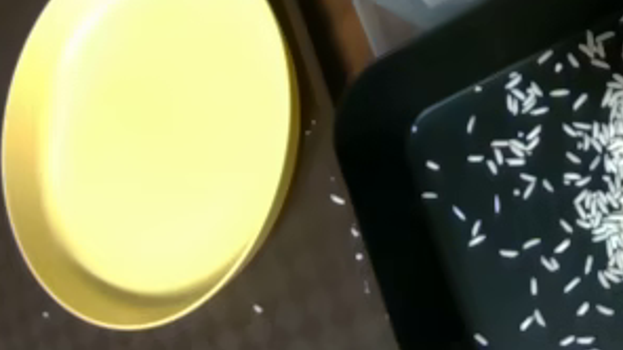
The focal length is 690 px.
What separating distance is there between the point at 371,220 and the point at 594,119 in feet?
0.28

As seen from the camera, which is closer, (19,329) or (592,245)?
(592,245)

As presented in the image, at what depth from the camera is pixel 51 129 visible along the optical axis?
379 mm

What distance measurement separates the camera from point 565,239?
0.759ft

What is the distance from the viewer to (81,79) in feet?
1.23

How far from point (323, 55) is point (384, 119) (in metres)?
0.05

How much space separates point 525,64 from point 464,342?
0.346ft

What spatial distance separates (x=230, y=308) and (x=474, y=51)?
15.9cm

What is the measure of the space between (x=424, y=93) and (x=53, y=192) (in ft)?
0.70

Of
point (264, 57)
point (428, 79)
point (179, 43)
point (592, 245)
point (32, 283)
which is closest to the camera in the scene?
point (592, 245)

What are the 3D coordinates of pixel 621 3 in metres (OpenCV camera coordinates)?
(0.107, -0.059, 0.225)

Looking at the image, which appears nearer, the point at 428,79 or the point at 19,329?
the point at 428,79

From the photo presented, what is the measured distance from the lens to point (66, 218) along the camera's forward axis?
370mm

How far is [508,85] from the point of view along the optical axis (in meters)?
0.25

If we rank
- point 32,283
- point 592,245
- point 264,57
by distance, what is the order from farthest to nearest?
point 32,283 → point 264,57 → point 592,245

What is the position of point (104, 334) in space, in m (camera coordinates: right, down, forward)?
(-0.103, 0.081, 0.358)

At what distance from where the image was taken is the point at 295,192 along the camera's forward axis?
0.981 ft

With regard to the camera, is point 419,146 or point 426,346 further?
point 419,146

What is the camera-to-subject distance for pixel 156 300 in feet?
1.09

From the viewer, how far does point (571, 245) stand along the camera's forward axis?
0.23 m

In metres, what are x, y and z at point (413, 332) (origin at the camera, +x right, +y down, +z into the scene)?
(0.037, 0.056, 0.240)

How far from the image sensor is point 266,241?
0.31 metres

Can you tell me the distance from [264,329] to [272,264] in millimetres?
29
